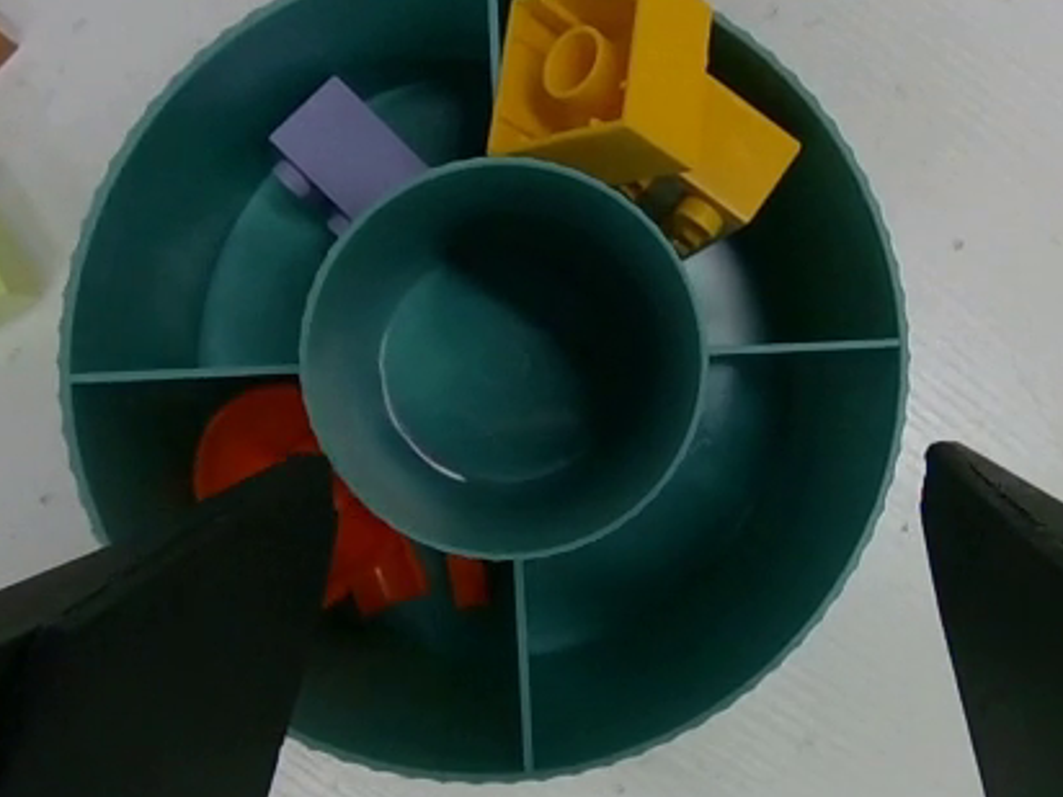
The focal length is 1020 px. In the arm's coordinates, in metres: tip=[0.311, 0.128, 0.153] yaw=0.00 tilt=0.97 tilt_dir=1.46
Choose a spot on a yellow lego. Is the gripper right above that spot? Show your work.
Yellow lego: at (602, 81)
Where the gripper would land: (573, 455)
Gap right in the picture ≈ -0.002 m
Gap up in the picture ≈ 0.063 m
Picture right, in the arm's axes = (cos(yaw), sin(yaw)) = (cos(0.00), sin(0.00)) = (1.000, 0.000)
Picture up, in the arm's axes = (-sin(yaw), cos(yaw)) = (0.000, 1.000)
Move = gap right * picture right + gap up * picture up = -0.002 * (1.000, 0.000) + 0.063 * (0.000, 1.000) = (-0.002, 0.063) m
New position = tip + move = (0.311, 0.128) + (-0.002, 0.063) = (0.309, 0.191) m
Distance to move = sqrt((-0.002)^2 + 0.063^2) = 0.063 m
Lined up (within 0.02 m)? 0.063 >= 0.02, so no
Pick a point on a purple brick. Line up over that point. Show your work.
Purple brick: at (339, 150)
Where the gripper would land: (573, 455)
Gap right in the picture ≈ -0.051 m
Gap up in the picture ≈ 0.063 m
Picture right, in the arm's axes = (cos(yaw), sin(yaw)) = (cos(0.00), sin(0.00)) = (1.000, 0.000)
Picture up, in the arm's axes = (-sin(yaw), cos(yaw)) = (0.000, 1.000)
Move = gap right * picture right + gap up * picture up = -0.051 * (1.000, 0.000) + 0.063 * (0.000, 1.000) = (-0.051, 0.063) m
New position = tip + move = (0.311, 0.128) + (-0.051, 0.063) = (0.260, 0.191) m
Distance to move = sqrt((-0.051)^2 + 0.063^2) = 0.081 m
Already lined up (within 0.02 m)? 0.081 >= 0.02, so no
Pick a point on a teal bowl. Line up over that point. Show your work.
Teal bowl: at (506, 383)
Where the gripper would land: (573, 455)
Gap right in the picture ≈ -0.016 m
Gap up in the picture ≈ 0.017 m
Picture right, in the arm's axes = (cos(yaw), sin(yaw)) = (cos(0.00), sin(0.00)) = (1.000, 0.000)
Picture up, in the arm's axes = (-sin(yaw), cos(yaw)) = (0.000, 1.000)
Move = gap right * picture right + gap up * picture up = -0.016 * (1.000, 0.000) + 0.017 * (0.000, 1.000) = (-0.016, 0.017) m
New position = tip + move = (0.311, 0.128) + (-0.016, 0.017) = (0.295, 0.145) m
Distance to move = sqrt((-0.016)^2 + 0.017^2) = 0.023 m
Already lined up (within 0.02 m)? 0.023 >= 0.02, so no
